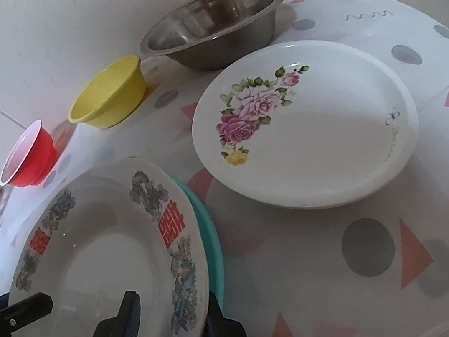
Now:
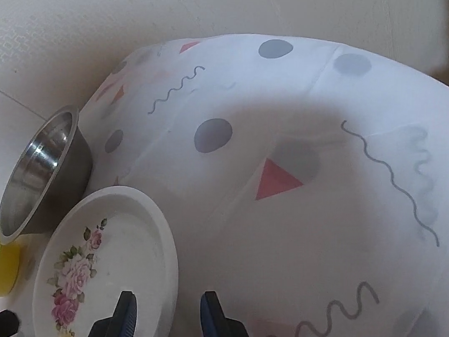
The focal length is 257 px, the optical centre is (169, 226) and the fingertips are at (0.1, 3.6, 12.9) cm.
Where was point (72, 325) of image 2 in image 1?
[244, 142]
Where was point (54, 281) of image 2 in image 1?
[227, 99]
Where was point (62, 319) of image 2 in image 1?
[230, 136]
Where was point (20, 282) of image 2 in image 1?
[142, 111]
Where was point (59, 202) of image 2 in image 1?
[239, 46]
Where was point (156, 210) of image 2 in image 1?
[387, 69]
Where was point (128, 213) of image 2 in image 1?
[340, 68]
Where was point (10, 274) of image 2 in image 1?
[125, 106]
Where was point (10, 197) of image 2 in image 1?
[164, 28]
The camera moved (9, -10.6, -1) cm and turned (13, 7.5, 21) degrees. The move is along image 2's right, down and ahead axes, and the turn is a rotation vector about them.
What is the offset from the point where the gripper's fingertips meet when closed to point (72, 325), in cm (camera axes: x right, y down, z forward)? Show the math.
Same point in image 1: (244, 142)
Lens distortion: too large to triangulate
Depth by eye: about 18.3 cm
Right of the camera: about -7.7 cm
Down from the camera: about 7.8 cm
Offset = (right, down, depth) - fingertips = (-7.7, 7.8, 18.3) - (0.1, 3.6, 12.9) = (-7.8, 4.2, 5.4) cm
Between the fingers? no
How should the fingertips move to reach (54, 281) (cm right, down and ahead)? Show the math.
Same point in image 1: (227, 99)
Lens distortion: too large to triangulate
Depth by eye: about 20.3 cm
Right of the camera: about -10.0 cm
Down from the camera: about 4.7 cm
Offset = (right, down, depth) - fingertips = (-10.0, 4.7, 20.3) - (0.1, 3.6, 12.9) = (-10.1, 1.1, 7.4) cm
Between the fingers? no
